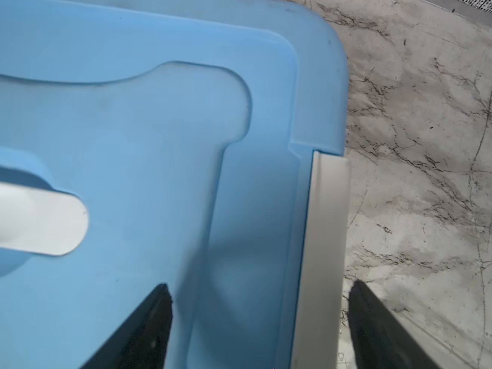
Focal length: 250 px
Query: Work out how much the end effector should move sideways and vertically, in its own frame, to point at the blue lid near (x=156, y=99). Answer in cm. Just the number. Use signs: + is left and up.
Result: 4.6, 5.5
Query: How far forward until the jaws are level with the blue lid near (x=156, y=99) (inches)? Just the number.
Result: 2.3
